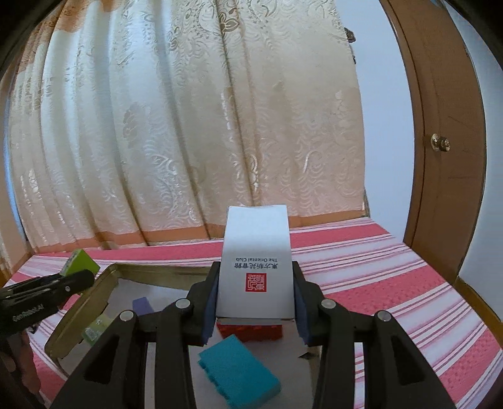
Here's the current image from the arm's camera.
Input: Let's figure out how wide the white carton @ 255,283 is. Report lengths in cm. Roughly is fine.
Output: Somewhere near 4cm.
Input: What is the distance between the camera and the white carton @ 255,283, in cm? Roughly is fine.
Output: Roughly 10cm.
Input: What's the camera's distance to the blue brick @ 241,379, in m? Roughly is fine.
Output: Depth: 0.11m.
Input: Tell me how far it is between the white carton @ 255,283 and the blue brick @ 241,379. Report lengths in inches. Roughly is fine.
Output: approx 3in
